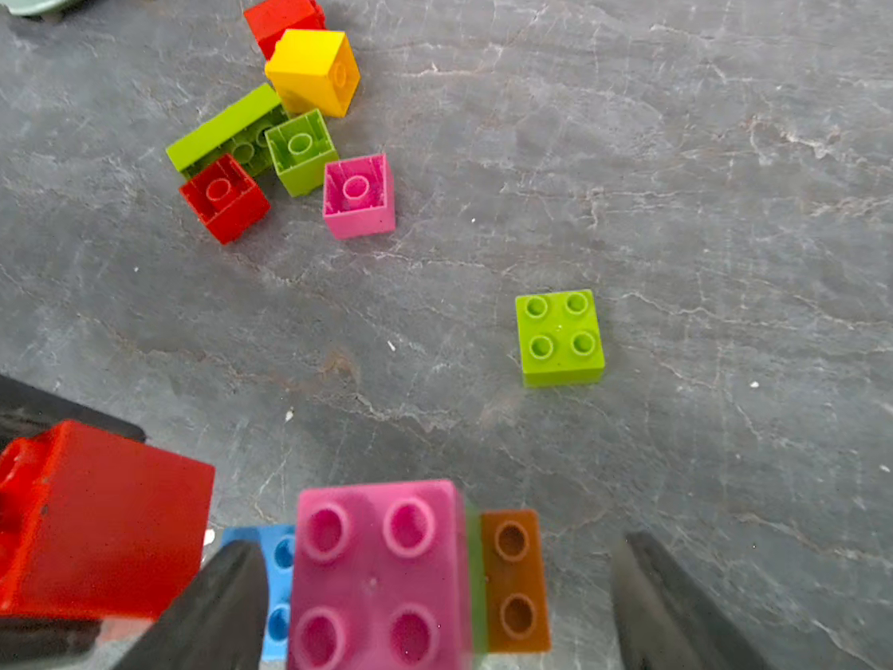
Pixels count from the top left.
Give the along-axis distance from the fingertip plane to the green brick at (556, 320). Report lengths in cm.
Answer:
Around 12.2 cm
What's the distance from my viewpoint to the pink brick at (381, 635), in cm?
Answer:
Around 9.2 cm
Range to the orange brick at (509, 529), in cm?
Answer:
Around 12.2 cm
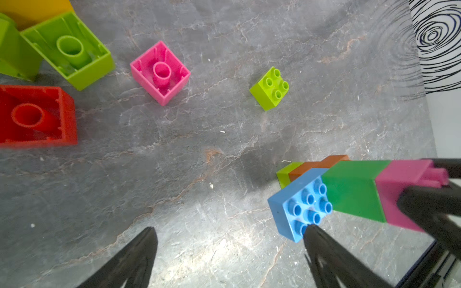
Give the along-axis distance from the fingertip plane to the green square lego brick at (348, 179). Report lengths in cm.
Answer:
Around 3.6 cm
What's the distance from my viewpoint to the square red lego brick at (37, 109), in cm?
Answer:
Around 9.5 cm
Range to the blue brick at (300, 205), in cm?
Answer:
Around 12.7 cm
